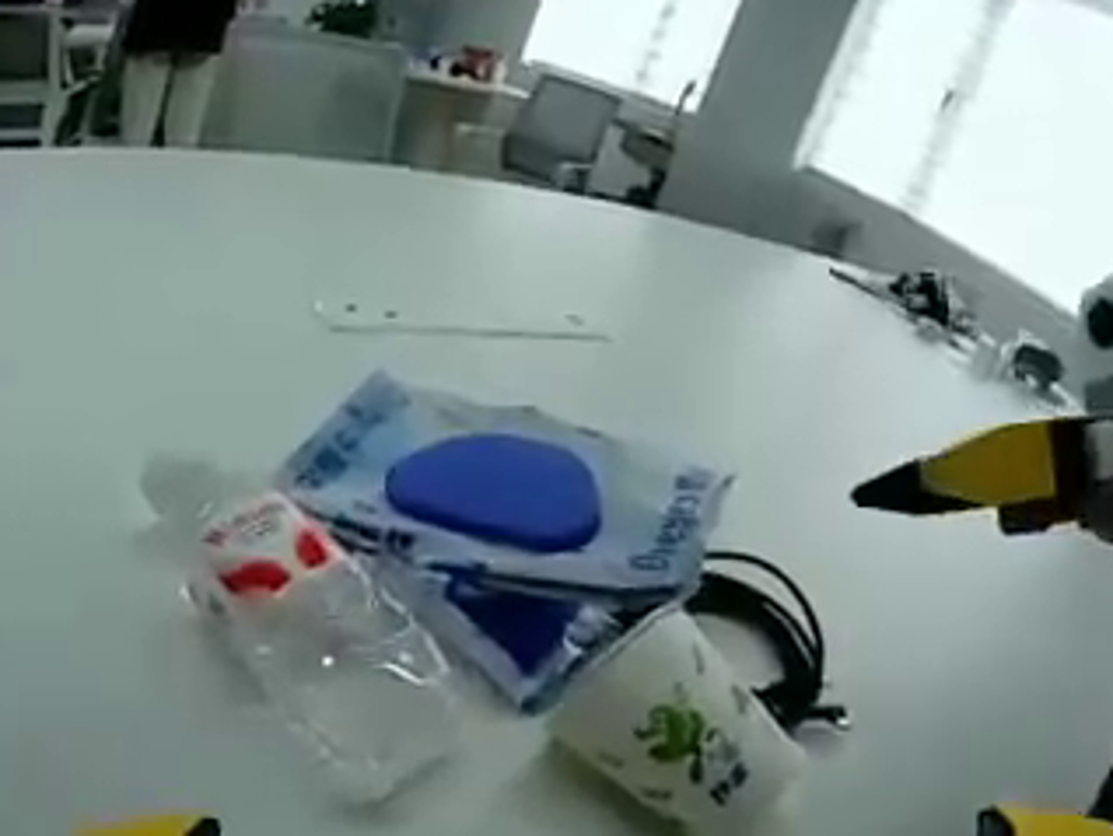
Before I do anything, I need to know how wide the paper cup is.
0.058 m

